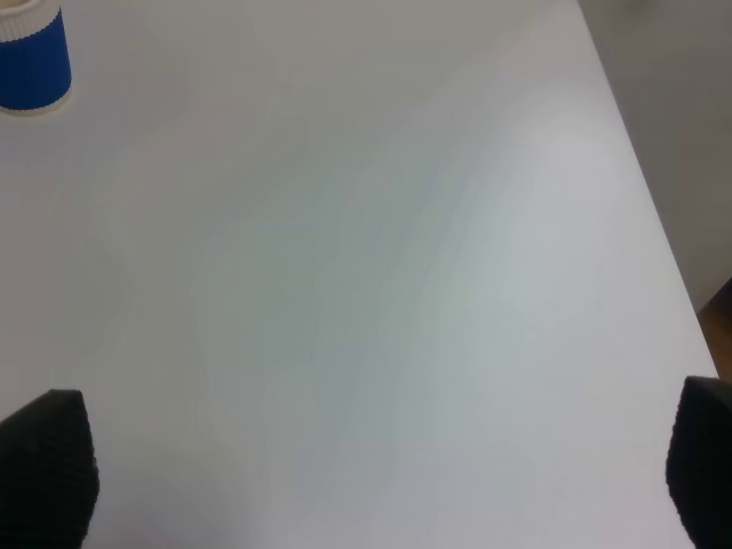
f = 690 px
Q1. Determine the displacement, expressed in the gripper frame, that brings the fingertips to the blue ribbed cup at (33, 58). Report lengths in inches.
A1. left 7.2 inches, up 1.6 inches, forward 11.7 inches

